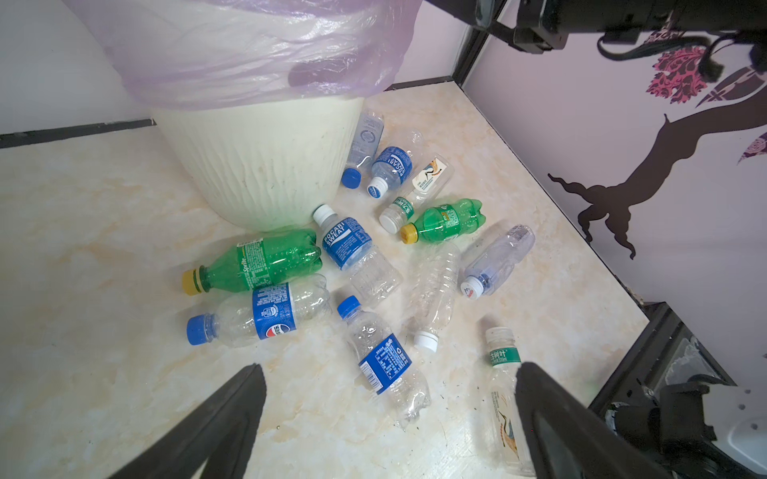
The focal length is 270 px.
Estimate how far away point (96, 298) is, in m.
0.317
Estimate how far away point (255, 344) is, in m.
0.341
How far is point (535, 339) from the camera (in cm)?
45.5
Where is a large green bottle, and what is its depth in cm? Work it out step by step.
Pixel: (259, 263)
Edge pixels: (245, 242), (256, 287)
Span in pixels = sqrt((256 - 245)**2 + (287 - 242)**2) = 46 px
Actual span ~ 5.5 cm
Distance from the camera = focal length * actual span / span in pixels = 270 * 5.5 / 46 = 32.3 cm
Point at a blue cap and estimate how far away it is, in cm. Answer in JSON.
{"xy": [350, 303], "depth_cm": 36.2}
